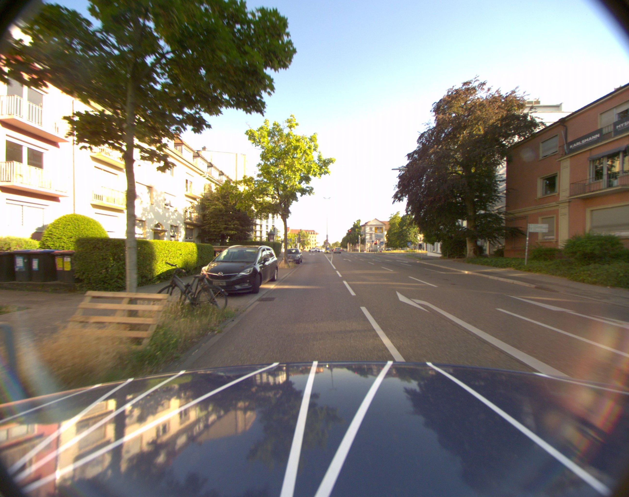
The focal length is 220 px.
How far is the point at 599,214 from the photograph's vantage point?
14429 millimetres

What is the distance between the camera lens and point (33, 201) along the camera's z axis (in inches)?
435

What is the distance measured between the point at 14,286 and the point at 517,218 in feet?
106

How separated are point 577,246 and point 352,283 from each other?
11.3 metres

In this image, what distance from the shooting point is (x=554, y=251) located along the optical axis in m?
15.7

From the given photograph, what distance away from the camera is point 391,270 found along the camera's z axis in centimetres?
1586

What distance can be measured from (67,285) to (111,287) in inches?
45.9

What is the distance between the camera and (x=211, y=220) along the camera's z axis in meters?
26.8

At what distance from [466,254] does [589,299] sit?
1812 centimetres

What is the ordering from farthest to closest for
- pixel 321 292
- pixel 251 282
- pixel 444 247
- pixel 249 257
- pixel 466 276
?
pixel 444 247 > pixel 466 276 > pixel 249 257 > pixel 321 292 > pixel 251 282

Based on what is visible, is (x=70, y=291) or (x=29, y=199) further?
(x=29, y=199)

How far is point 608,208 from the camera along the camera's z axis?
13.9m

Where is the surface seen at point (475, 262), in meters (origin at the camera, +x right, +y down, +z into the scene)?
(14.64, 1.05, 20.21)

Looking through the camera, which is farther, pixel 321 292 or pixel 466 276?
pixel 466 276

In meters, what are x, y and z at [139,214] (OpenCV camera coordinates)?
(-13.94, -2.88, 17.44)

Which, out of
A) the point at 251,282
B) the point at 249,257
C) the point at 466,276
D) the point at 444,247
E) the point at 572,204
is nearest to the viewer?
the point at 251,282

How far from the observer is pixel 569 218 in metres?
16.0

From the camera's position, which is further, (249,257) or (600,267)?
(600,267)

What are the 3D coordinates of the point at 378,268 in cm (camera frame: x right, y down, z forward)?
(492, 136, 1740)

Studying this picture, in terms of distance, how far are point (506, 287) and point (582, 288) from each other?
2752mm

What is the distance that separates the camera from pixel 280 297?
755 centimetres

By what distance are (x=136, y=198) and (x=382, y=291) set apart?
1977 cm

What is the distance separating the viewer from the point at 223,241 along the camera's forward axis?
26.9 meters
